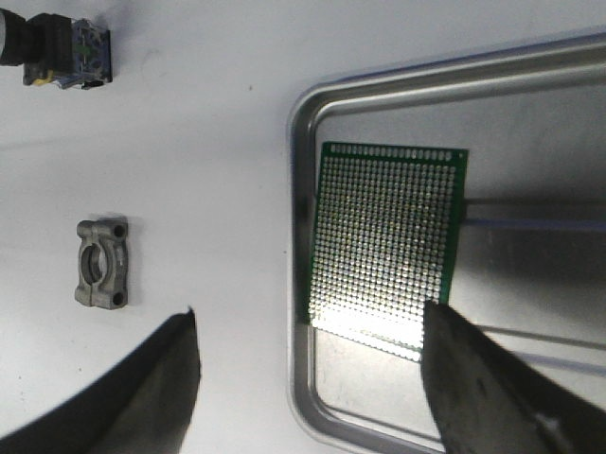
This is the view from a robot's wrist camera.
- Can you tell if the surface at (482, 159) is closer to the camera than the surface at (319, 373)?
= Yes
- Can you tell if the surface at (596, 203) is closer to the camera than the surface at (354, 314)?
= Yes
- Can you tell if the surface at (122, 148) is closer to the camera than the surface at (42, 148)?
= Yes
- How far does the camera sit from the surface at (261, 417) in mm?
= 225
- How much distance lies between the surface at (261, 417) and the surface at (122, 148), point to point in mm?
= 174
